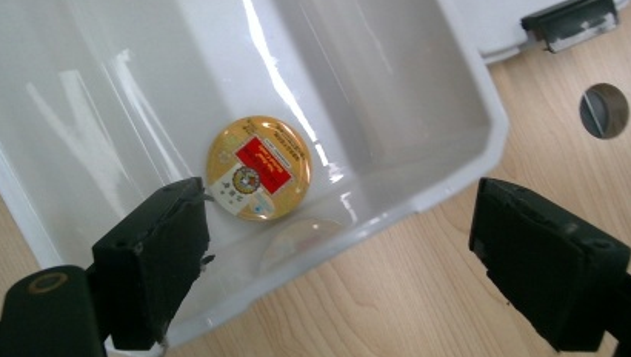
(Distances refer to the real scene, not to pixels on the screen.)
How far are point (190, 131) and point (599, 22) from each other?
0.313 metres

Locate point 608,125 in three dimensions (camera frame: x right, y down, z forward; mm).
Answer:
(256, -46, 292)

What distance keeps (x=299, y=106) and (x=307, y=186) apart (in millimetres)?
63

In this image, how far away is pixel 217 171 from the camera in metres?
0.228

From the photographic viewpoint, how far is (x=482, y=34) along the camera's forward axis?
0.836 ft

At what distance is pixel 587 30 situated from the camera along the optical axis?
9.85 inches

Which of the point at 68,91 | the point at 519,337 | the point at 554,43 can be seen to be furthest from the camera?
the point at 519,337

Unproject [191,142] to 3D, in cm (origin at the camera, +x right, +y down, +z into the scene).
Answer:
(-8.9, -2.6, 23.8)

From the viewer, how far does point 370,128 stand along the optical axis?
258mm

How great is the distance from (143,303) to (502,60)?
1.016 ft

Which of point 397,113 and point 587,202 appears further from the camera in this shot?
point 587,202

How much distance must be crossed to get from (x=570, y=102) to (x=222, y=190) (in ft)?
0.974

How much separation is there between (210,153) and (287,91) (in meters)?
0.073

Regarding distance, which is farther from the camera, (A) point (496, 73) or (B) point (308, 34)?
(A) point (496, 73)

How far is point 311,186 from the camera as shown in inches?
9.82

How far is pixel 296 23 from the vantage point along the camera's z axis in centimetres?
25.1

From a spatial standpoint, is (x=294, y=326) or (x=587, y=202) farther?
(x=587, y=202)

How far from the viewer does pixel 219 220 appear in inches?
9.35

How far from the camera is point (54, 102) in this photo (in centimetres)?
22.5

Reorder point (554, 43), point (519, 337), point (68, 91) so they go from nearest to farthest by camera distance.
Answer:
1. point (68, 91)
2. point (554, 43)
3. point (519, 337)

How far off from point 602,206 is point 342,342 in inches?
9.85

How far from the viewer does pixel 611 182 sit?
291 millimetres

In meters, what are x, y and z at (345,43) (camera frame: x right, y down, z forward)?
(0.023, -0.104, 0.256)
